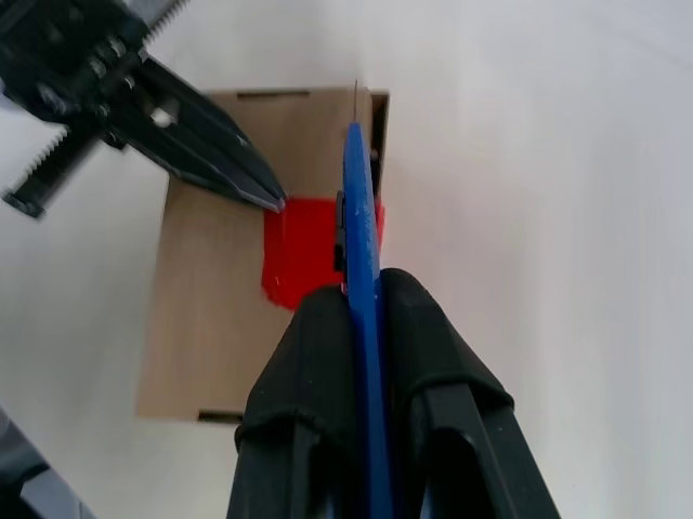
The distance from the surface at x=180, y=110 to the surface at x=157, y=384 is 9.9cm.
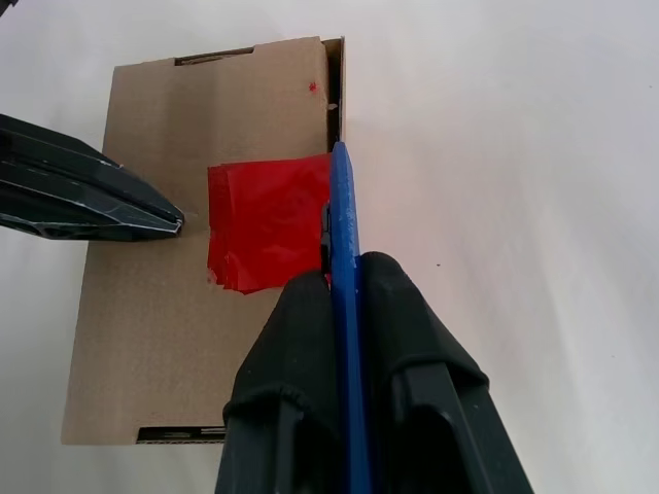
The distance from the surface at x=188, y=355 to the surface at x=596, y=440 is 15.8cm.
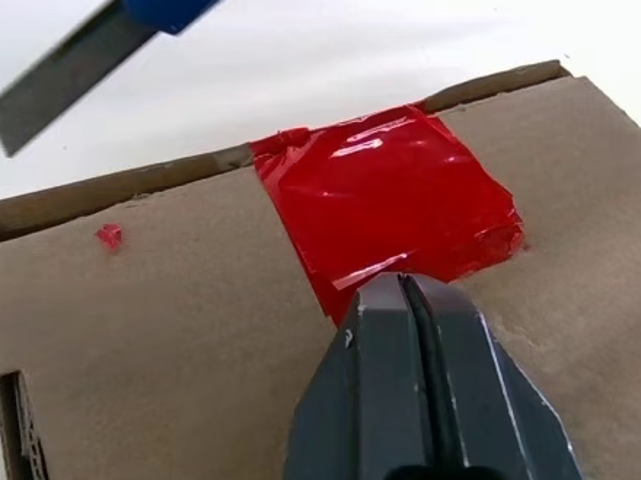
The distance from the surface at x=595, y=259 to the surface at x=482, y=144 is 3.7cm.
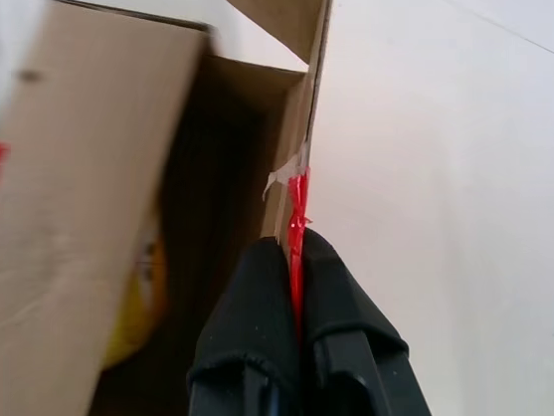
The distance from the surface at x=52, y=253 to the surface at x=380, y=314 is 8.9cm.
